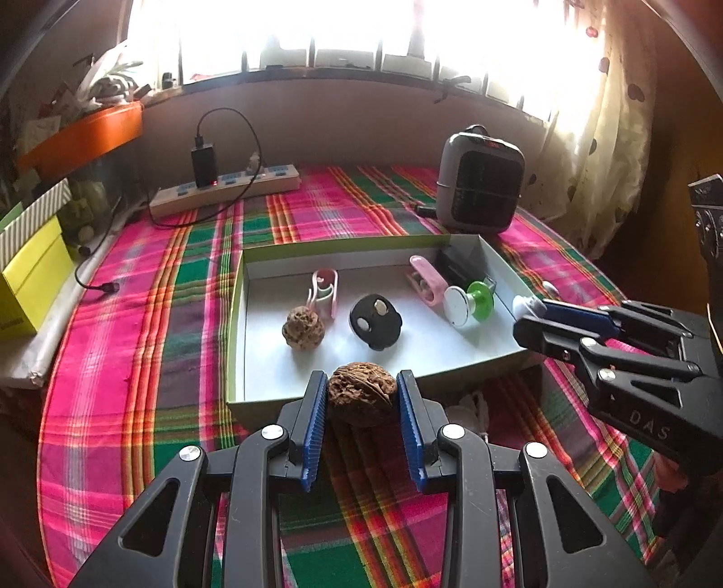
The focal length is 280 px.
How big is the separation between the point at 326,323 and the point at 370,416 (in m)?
0.116

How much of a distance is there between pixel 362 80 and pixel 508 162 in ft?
1.201

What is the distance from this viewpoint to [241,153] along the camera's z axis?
46.5 centimetres

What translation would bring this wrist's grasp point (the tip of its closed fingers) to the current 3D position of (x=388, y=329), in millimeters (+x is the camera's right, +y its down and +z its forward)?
(19, -20, 64)

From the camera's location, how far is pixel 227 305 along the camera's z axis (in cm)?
22.1

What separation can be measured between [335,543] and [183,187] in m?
0.503

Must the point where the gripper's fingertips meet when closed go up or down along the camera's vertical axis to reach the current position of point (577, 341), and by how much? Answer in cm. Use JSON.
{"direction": "up", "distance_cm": 1.8}

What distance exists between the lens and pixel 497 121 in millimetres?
544

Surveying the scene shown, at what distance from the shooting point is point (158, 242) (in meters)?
0.289

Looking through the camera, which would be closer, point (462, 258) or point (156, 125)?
point (462, 258)

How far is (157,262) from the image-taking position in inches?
10.19

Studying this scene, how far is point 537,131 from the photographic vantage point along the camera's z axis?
0.576 meters

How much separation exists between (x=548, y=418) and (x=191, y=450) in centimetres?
22.2

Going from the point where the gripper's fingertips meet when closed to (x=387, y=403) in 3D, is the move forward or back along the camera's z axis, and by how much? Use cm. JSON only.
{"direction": "back", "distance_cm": 2.5}

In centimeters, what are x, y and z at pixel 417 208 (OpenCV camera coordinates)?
(8.1, -14.2, 37.8)

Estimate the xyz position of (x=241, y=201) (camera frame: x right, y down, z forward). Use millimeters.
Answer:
(-183, -163, 378)

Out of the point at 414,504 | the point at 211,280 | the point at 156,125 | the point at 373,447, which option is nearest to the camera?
the point at 414,504

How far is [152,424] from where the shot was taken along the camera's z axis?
13.8 cm

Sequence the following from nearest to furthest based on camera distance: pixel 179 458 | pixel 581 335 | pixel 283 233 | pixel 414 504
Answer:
pixel 179 458
pixel 581 335
pixel 414 504
pixel 283 233

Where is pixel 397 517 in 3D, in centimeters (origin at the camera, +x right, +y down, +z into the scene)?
(2.0, 11.4, 12.0)

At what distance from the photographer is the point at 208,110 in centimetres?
38.5

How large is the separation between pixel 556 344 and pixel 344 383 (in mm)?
104

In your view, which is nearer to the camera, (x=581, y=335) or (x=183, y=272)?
(x=581, y=335)

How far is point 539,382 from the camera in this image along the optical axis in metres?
0.189

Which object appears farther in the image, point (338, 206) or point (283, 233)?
point (338, 206)

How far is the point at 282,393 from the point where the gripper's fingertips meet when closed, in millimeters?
66

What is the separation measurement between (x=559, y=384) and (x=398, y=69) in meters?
0.636
